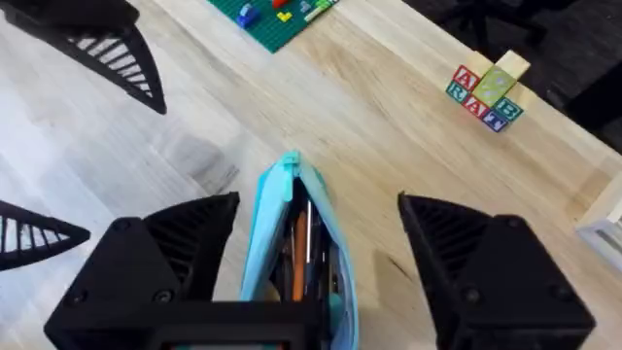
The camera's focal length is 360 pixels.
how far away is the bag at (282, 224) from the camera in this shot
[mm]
331 mm
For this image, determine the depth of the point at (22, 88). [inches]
18.0 in
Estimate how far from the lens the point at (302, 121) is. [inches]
18.2 in
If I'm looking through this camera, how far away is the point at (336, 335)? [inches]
13.1 in
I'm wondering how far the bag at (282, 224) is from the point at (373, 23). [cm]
35.3 cm
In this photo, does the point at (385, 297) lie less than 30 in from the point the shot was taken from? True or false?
True
